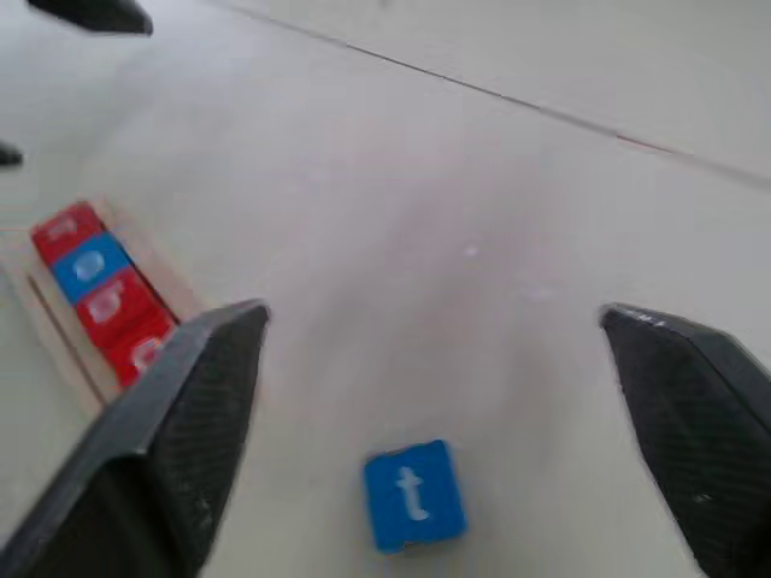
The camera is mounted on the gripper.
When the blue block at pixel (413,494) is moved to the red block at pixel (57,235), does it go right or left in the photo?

left

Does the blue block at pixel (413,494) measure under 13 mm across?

no

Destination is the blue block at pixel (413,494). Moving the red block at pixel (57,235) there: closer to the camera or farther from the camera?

closer

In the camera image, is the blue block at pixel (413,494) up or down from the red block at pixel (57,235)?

down

